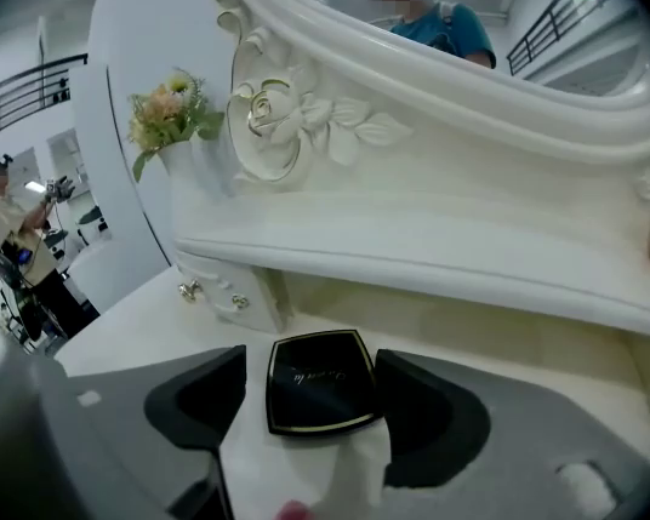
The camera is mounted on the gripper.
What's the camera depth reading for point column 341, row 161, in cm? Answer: ~17.0 centimeters
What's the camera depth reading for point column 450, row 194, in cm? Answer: ~13.6 centimeters
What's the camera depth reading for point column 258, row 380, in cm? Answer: ~11.7 centimeters
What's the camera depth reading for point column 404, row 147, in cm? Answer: ~13.7 centimeters
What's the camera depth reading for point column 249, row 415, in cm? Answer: ~9.4 centimeters
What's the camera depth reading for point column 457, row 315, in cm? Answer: ~14.5 centimeters
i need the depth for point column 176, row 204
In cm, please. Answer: ~24.1 centimeters
